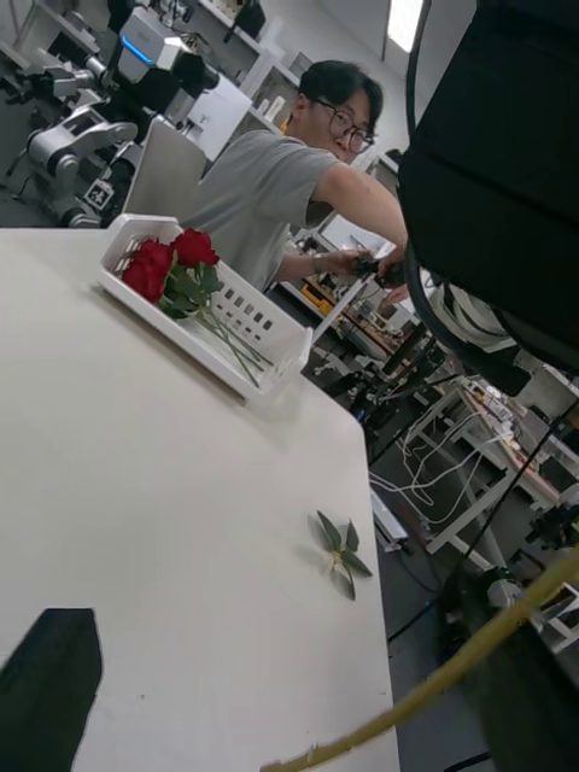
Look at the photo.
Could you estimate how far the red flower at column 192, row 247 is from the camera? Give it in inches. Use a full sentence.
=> Relative to the camera, the red flower at column 192, row 247 sits at a depth of 33.0 in.
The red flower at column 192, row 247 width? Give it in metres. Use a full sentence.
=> A gripper closing on the red flower at column 192, row 247 needs an opening of about 0.065 m.
